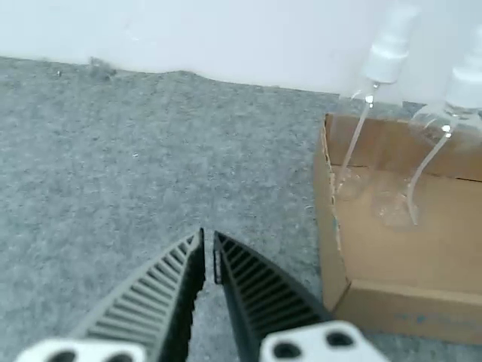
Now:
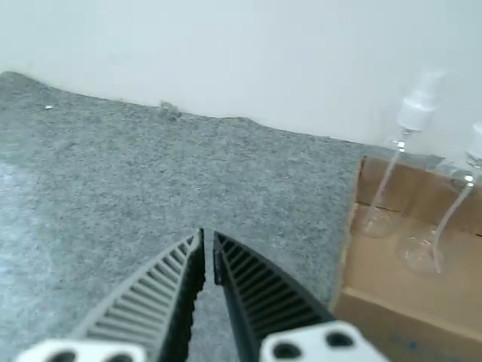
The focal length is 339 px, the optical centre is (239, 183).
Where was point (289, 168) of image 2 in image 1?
[236, 124]
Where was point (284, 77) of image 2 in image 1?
[226, 21]
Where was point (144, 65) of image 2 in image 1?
[67, 18]
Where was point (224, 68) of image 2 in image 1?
[158, 14]
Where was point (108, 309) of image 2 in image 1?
on the gripper
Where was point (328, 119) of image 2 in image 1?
[278, 67]
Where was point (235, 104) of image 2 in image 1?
[176, 56]
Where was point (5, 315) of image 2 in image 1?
out of view
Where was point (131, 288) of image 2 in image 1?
on the gripper
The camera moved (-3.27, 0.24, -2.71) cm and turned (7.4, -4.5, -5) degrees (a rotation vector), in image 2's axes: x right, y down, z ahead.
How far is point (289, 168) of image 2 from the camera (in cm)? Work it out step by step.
Same point in image 1: (236, 124)
Lens distortion: small
With the camera's turn undone = (236, 124) rotated by (-7.4, 4.5, 5) degrees = (266, 169)
Shift in x = 266 - 289 = -23 px
Pixels from centre = 266 - 239 = 27 px
Depth = (focal length * move right - pixels from centre * move ahead) / shift = (339 * (-3.27) - 27 * (-2.71)) / (-23) = (-1108.53 - (-73.17)) / (-23) = -1035.36 / (-23) = 45.0 cm
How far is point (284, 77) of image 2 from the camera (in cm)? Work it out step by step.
Same point in image 1: (226, 21)
Lens distortion: small
With the camera's turn undone = (226, 21) rotated by (-7.4, 4.5, 5) degrees = (264, 72)
Shift in x = 264 - 284 = -20 px
Pixels from centre = 264 - 239 = 25 px
Depth = (focal length * move right - pixels from centre * move ahead) / shift = (339 * (-3.27) - 25 * (-2.71)) / (-20) = (-1108.53 - (-67.75)) / (-20) = -1040.78 / (-20) = 52.0 cm
